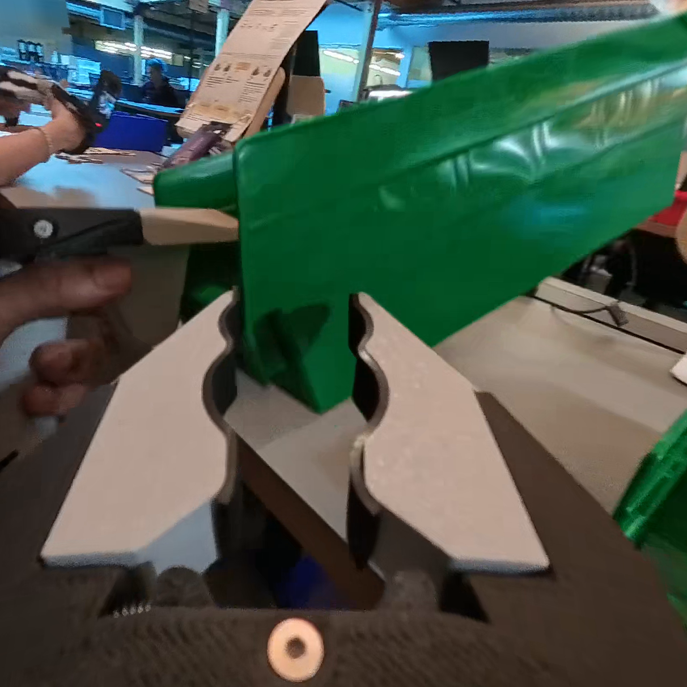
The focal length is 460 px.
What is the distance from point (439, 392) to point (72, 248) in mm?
144

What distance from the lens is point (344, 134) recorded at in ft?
0.481

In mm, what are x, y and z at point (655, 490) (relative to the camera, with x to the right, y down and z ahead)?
(147, 69, 238)

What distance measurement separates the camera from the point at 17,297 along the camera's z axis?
157 millimetres

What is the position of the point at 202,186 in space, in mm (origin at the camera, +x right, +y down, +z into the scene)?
(-69, -76, 210)

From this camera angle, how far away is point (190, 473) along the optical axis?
0.239 feet

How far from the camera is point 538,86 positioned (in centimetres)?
18.5

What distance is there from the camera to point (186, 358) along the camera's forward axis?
98mm

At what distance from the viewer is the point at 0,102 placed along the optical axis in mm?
778

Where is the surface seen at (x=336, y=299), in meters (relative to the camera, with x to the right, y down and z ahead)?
(-0.004, -0.016, 0.158)

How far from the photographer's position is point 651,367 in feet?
1.862

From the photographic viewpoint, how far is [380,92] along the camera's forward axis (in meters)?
1.874

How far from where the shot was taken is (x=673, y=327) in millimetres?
734

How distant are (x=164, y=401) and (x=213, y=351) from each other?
0.060ft

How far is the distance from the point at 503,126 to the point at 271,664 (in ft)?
0.624
